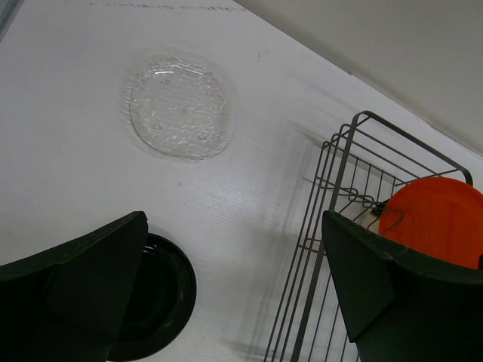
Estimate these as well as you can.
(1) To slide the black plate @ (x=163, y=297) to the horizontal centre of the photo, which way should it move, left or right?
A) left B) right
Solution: B)
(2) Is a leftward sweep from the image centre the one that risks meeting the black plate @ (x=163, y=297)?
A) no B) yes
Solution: B)
